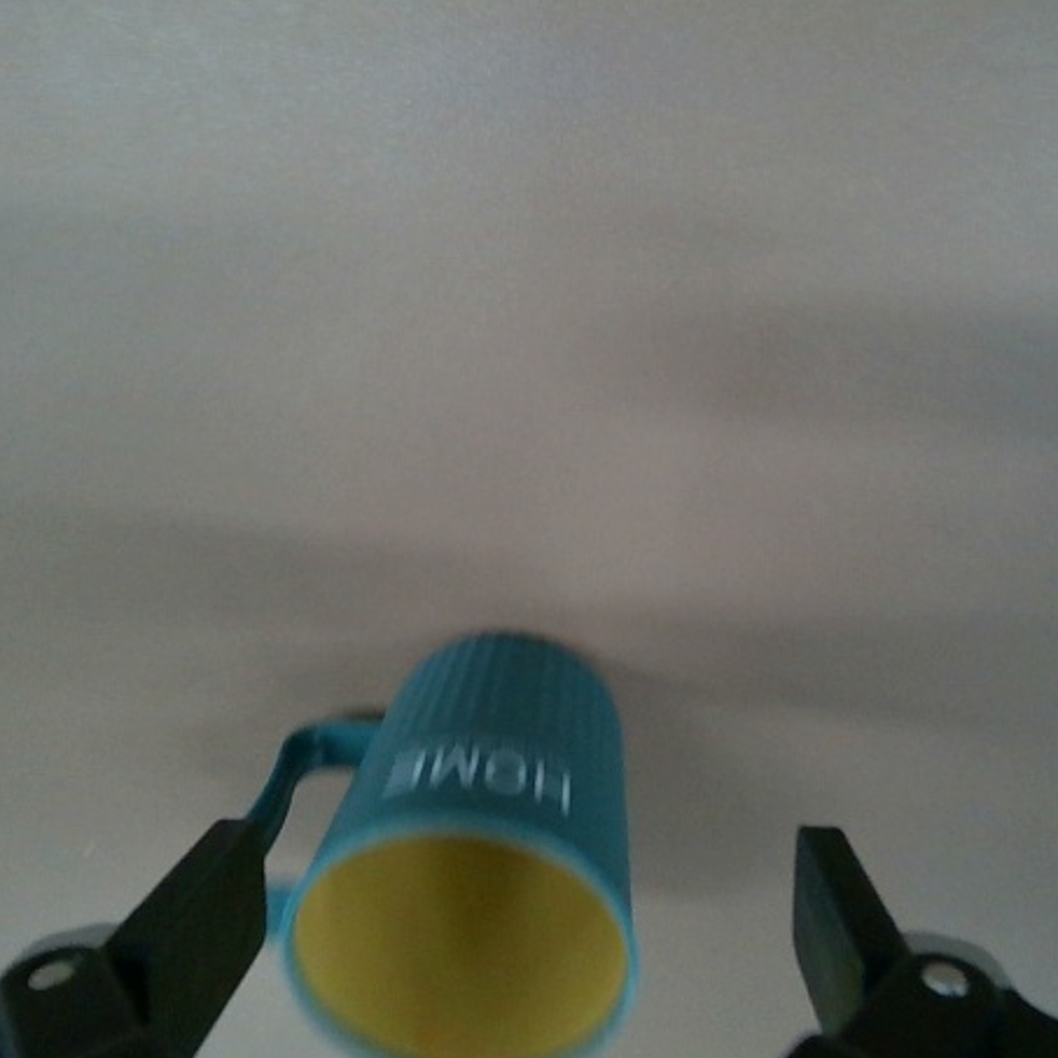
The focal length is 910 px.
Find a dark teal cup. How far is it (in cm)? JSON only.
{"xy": [500, 832], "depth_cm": 20.3}
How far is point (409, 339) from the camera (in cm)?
25.7
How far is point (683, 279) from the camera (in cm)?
24.7
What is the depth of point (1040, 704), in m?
0.285
